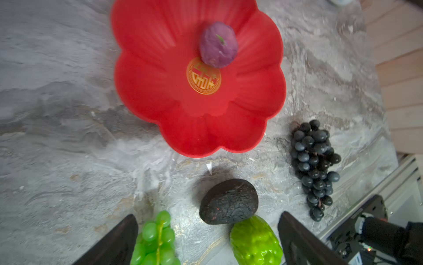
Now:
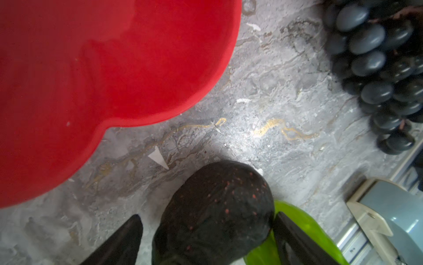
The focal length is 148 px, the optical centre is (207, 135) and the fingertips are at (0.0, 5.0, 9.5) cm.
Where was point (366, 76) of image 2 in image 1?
[303, 171]
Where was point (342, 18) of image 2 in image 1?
[296, 145]
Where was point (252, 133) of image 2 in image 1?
[251, 176]
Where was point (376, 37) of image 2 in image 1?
[306, 157]
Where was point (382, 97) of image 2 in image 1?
[308, 183]
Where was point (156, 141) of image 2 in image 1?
[211, 159]
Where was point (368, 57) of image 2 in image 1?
[304, 163]
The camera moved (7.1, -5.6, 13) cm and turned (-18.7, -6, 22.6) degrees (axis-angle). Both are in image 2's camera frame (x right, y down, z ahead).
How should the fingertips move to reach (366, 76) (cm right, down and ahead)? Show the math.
In image 1: (303, 171)
Lens distortion: small
Corrected for the turn = (303, 171) rotated by (18.7, 6, -22.6) degrees = (326, 77)
Parallax in x = 326 − 366 = -40 px
Pixels from centre = 326 − 207 = 119 px
Depth = (focal length × move right − pixels from centre × move ahead) ÷ parallax = (148 × 7.1 − 119 × 13) ÷ (-40) = (1050.8 − 1547) ÷ (-40) = -496.2 ÷ (-40) = 12.4 cm
Right of the camera ≈ 13.3 cm
Down from the camera ≈ -4.7 cm
From the fingertips = (right, down, depth) − fingertips = (13.3, -4.7, 12.4) − (0.0, 5.0, 9.5) = (13.3, -9.7, 2.9) cm
Between the fingers? no
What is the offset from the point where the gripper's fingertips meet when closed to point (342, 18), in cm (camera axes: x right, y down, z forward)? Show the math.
In image 1: (296, 145)
Lens distortion: small, but non-square pixels can throw off triangulation
Depth by eye ≈ 10.9 cm
Right of the camera ≈ 9.9 cm
Down from the camera ≈ -8.1 cm
From the fingertips = (right, down, depth) − fingertips = (9.9, -8.1, 10.9) − (0.0, 5.0, 9.5) = (9.9, -13.1, 1.4) cm
Between the fingers? no
